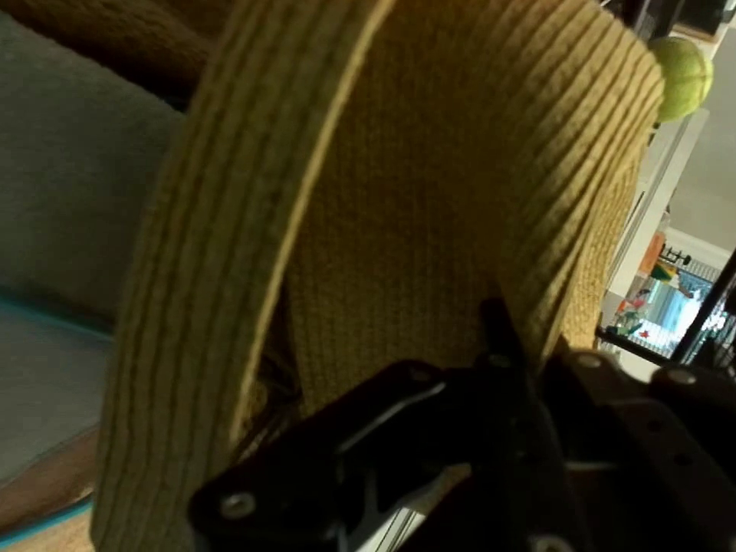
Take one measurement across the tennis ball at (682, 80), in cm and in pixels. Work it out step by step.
Physical size: about 5.9 cm
Opposite edges: (679, 36), (686, 117)
Size in pixels = sqrt((686 - 679)^2 + (117 - 36)^2) = 81 px
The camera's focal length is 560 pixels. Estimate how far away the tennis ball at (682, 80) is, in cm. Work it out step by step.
Depth = focal length * physical size / size in pixels = 560 * 5.9 / 81 = 40.8 cm
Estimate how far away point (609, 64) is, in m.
0.123
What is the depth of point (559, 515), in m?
0.074
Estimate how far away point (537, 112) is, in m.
0.121
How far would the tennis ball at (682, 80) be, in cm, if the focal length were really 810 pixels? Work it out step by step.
Depth = focal length * physical size / size in pixels = 810 * 5.9 / 81 = 59.0 cm
